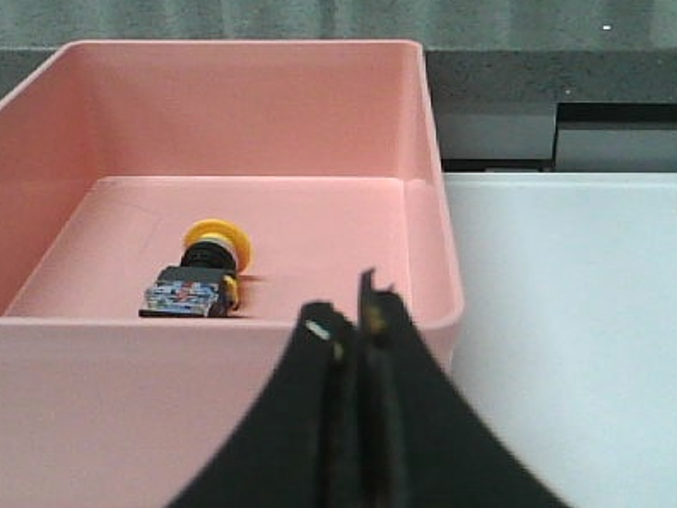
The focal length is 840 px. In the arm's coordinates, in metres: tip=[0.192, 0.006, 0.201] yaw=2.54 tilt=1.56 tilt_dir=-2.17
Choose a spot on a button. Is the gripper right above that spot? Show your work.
Button: pixel (202, 274)
Where the gripper would land: below the image
Gap right in the image ≈ -0.081 m
Gap up in the image ≈ 0.275 m
Image right, in the arm's axes = (cos(yaw), sin(yaw)) = (cos(2.54), sin(2.54)) = (-0.824, 0.566)
Image up, in the arm's axes = (-sin(yaw), cos(yaw)) = (-0.566, -0.824)
Move = gap right × image right + gap up × image up = -0.081 × (-0.824, 0.566) + 0.275 × (-0.566, -0.824) = (-0.089, -0.272) m
New position = tip + move = (0.192, 0.006) + (-0.089, -0.272) = (0.103, -0.266) m
Length of the move = √((-0.089)² + (-0.272)²) = 0.286 m
Lined up (within 0.02 m)? 0.286 ≥ 0.02, so no
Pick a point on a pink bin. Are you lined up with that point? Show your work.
Pink bin: pixel (123, 428)
Where the gripper would land: below the image
Gap right in the image ≈ -0.087 m
Gap up in the image ≈ 0.146 m
Image right, in the arm's axes = (cos(yaw), sin(yaw)) = (cos(2.54), sin(2.54)) = (-0.824, 0.566)
Image up, in the arm's axes = (-sin(yaw), cos(yaw)) = (-0.566, -0.824)
Move = gap right × image right + gap up × image up = -0.087 × (-0.824, 0.566) + 0.146 × (-0.566, -0.824) = (-0.011, -0.170) m
New position = tip + move = (0.192, 0.006) + (-0.011, -0.170) = (0.181, -0.164) m
Length of the move = √((-0.011)² + (-0.170)²) = 0.170 m
Lined up (within 0.02 m)? 0.170 ≥ 0.02, so no
